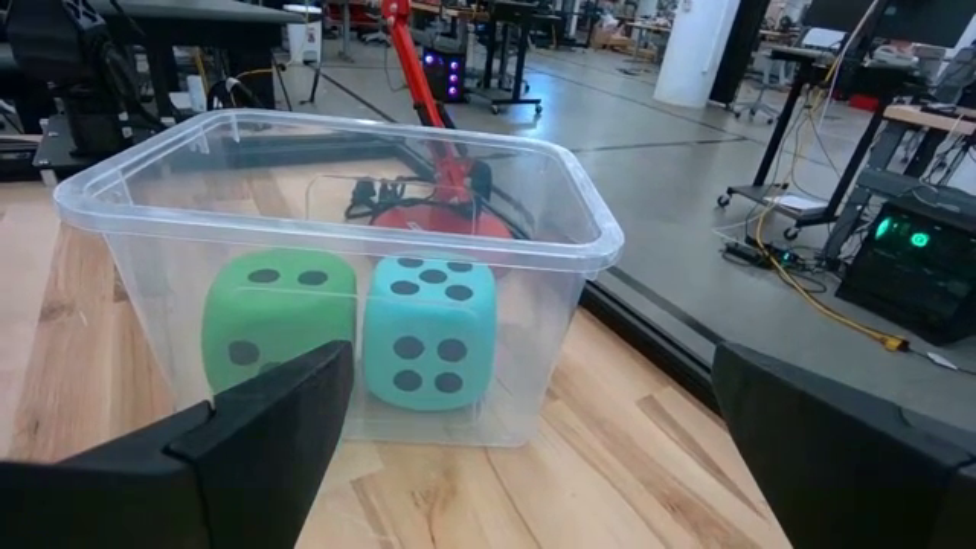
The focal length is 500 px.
Input: If every pixel's x is replaced by the image width minus x, which side of the cyan die at pixel (432, 304) does the green die at pixel (279, 310) land on, left or right?
Output: right
Input: Which side edge, left or right, would the green die at pixel (279, 310) leave the frame through if it took the longest horizontal path out?
Output: right
